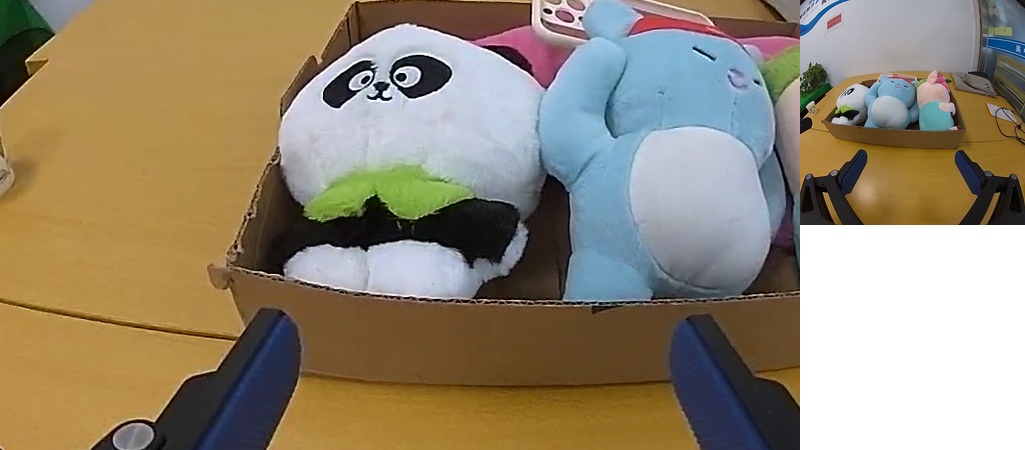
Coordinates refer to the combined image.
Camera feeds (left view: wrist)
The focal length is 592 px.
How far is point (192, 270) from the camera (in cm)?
35.7
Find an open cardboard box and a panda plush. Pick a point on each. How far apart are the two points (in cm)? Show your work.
Open cardboard box: at (576, 341), depth ≈ 26.8 cm
Panda plush: at (412, 153), depth ≈ 29.6 cm
Offset across the image ≈ 11.9 cm
Depth offset = 29.6 - 26.8 = 2.8 cm
Total distance = √(offset across the image² + depth offset²) = √(11.9² + 2.8²) = 12.2 cm
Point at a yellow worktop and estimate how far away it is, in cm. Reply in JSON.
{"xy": [114, 221], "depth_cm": 38.8}
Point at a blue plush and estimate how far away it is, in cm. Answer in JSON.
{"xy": [658, 163], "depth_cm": 28.5}
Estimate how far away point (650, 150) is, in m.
0.29
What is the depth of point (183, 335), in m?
0.32
